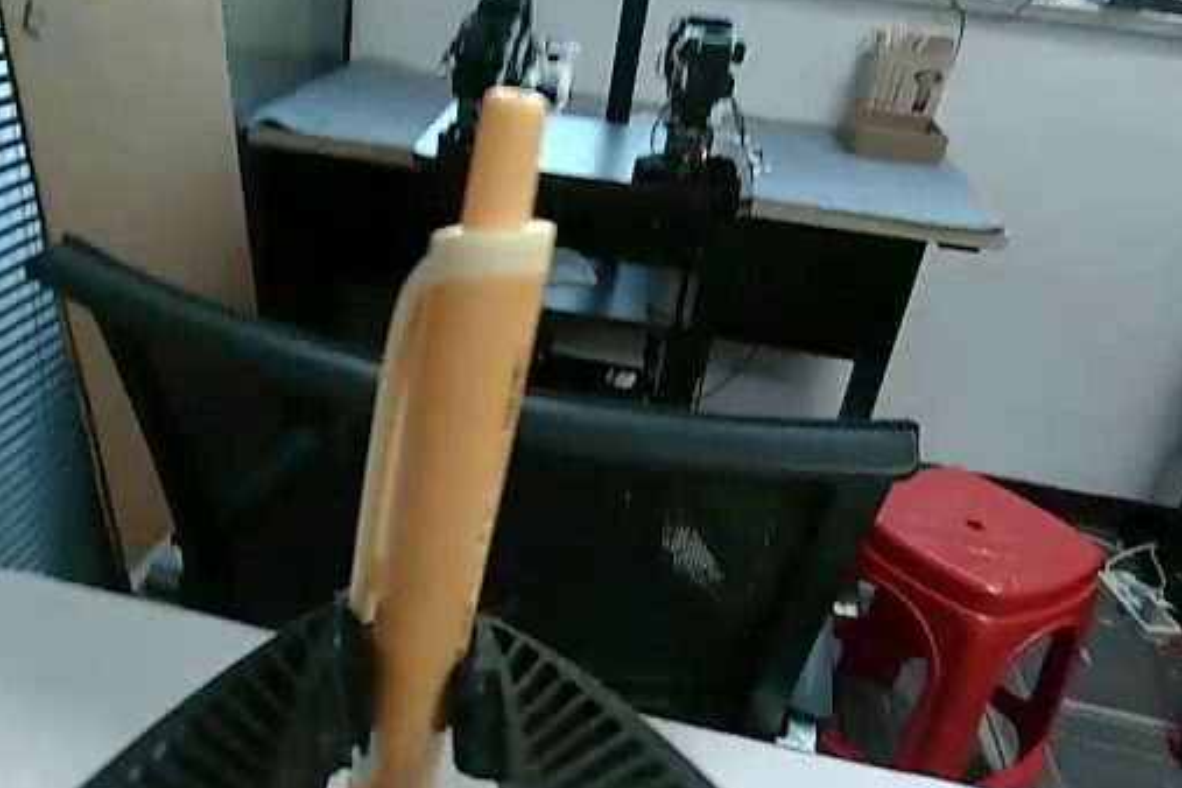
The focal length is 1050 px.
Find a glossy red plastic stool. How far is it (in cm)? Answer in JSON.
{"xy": [971, 588], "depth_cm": 127.2}
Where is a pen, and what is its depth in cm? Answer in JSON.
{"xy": [458, 378], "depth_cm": 11.3}
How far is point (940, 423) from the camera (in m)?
2.14
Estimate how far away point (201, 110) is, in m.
1.34
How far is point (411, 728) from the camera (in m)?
0.13
